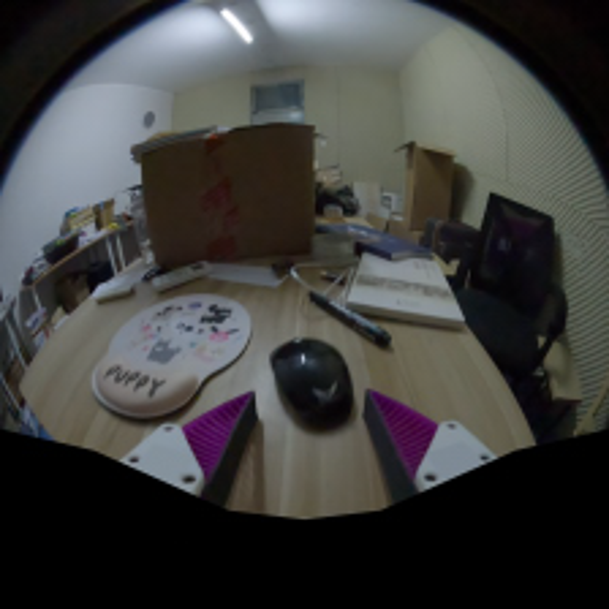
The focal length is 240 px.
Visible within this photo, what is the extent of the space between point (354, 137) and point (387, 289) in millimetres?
3643

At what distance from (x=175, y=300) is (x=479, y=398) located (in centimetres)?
46.6

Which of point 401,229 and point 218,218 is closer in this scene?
point 218,218

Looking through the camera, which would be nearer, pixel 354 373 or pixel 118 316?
pixel 354 373

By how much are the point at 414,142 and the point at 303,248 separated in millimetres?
1769

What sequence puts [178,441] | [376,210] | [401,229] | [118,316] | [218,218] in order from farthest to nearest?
[376,210] → [401,229] → [218,218] → [118,316] → [178,441]

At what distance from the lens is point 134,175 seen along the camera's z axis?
7.496 feet

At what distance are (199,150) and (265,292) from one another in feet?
1.17

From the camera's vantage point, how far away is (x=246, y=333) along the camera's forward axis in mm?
293

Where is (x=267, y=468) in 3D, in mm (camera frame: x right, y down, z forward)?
(-28, 124, 146)

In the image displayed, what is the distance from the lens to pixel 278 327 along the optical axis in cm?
30.8

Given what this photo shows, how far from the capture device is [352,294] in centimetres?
34.2

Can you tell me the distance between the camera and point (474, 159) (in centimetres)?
128.6

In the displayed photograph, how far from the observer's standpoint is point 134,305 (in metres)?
0.37

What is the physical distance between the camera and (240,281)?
0.44 m

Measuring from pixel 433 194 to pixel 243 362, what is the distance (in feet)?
6.88

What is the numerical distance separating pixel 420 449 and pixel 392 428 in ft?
0.08

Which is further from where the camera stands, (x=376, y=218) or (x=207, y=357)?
(x=376, y=218)

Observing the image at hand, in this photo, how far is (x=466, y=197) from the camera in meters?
1.56

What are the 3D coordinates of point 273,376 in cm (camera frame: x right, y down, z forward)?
(-3.2, 7.4, 23.3)

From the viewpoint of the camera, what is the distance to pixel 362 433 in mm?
172

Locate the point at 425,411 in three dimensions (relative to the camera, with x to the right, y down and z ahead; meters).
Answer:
(0.111, 0.099, 0.182)

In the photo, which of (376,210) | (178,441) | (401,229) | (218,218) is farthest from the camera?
(376,210)
